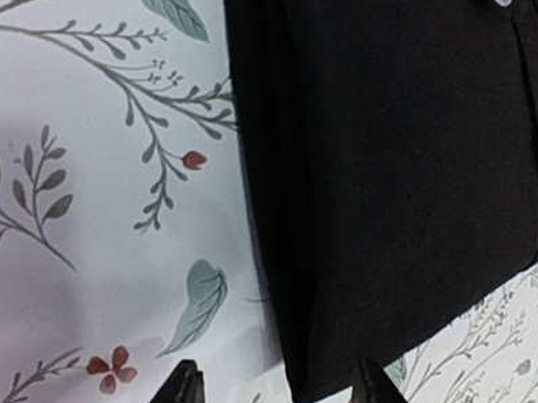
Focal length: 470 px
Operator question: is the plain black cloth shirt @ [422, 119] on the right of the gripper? Yes
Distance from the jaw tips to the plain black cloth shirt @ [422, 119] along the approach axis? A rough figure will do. 3 inches
